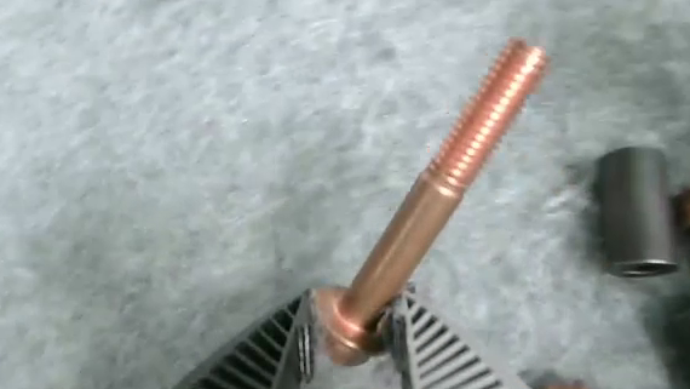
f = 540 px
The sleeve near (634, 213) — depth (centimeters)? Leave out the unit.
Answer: 14.6
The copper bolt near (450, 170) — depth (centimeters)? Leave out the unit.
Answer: 11.4
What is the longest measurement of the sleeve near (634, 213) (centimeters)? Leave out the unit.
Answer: 3.6
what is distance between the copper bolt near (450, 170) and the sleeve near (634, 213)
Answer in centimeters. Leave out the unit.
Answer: 6.5
